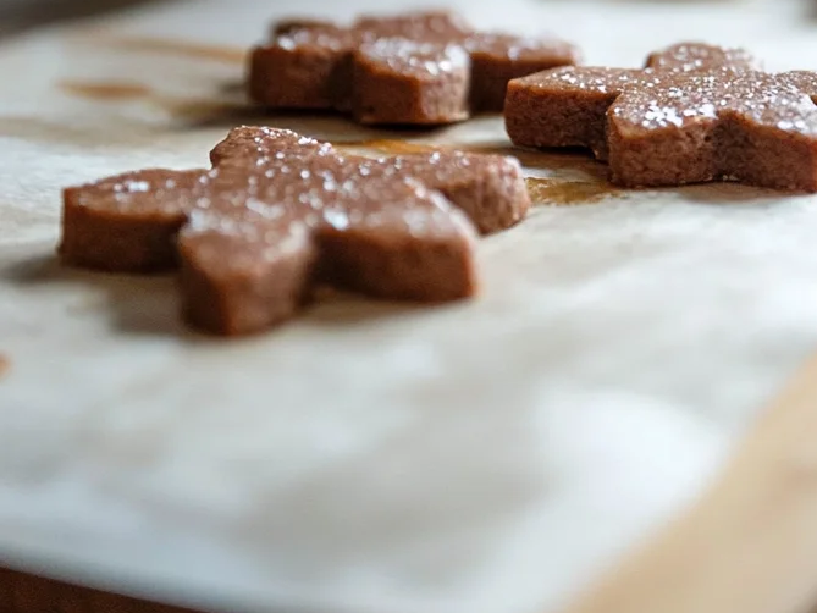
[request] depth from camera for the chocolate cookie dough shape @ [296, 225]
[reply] Approx. 350 mm
